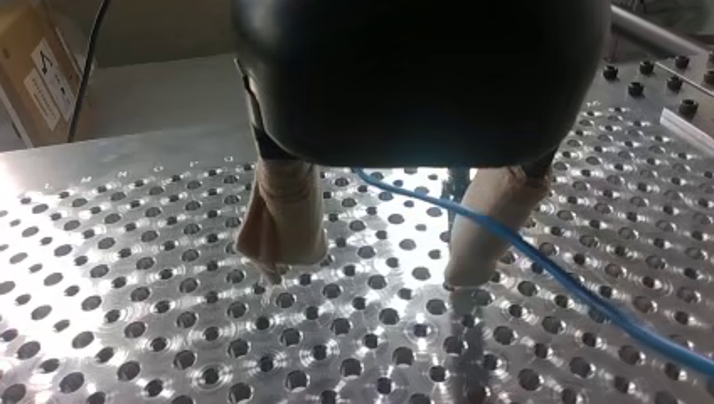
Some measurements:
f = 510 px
Prompt: Estimate depth: point column 37, row 318.
Response: I'd say 21.3 cm.

Prompt: How far do you reckon point column 612, row 374 is from point column 588, row 172?
Response: ~13.3 cm

Prompt: What distance is point column 588, row 172 from the camera at?
Response: Roughly 28.2 cm from the viewpoint.

Prompt: Estimate depth: point column 634, row 42.
Response: Its depth is about 53.8 cm.

Prompt: Relative to the camera, is point column 448, row 175 farther off than point column 694, row 253? Answer yes or no.
Response: Yes.

Prompt: Okay, point column 76, row 287 versus point column 612, row 374: which one's closer to the camera?
Response: Should be point column 612, row 374.

